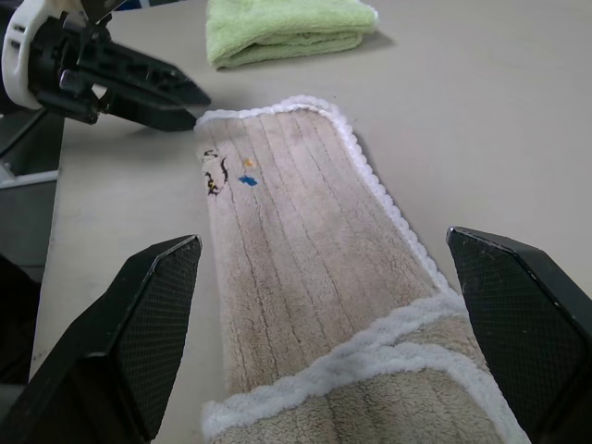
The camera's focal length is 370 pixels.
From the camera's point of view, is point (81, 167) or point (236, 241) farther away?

point (81, 167)

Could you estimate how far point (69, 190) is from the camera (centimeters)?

24.8 cm

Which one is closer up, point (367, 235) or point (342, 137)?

point (367, 235)

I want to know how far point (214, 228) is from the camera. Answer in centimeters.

20.7 cm

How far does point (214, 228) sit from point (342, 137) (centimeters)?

11.5 cm

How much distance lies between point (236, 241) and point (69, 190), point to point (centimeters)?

13.7 cm

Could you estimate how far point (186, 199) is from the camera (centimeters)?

22.7 cm

